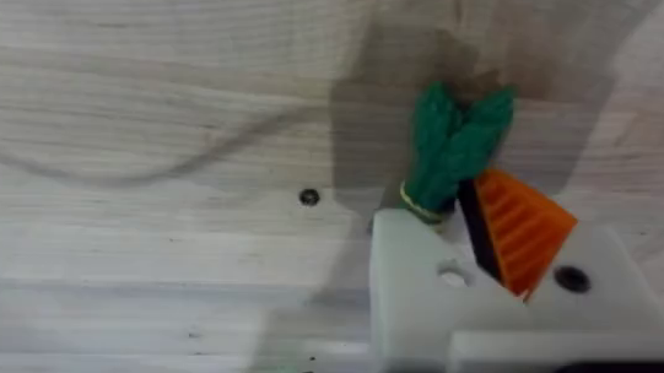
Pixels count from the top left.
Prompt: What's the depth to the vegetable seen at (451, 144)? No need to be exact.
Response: The vegetable seen at (451, 144) lies at roughly 7 inches from the camera.

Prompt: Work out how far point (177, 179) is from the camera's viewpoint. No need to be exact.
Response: The distance between the lens and point (177, 179) is 8 inches.

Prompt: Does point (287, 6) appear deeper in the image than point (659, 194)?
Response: No

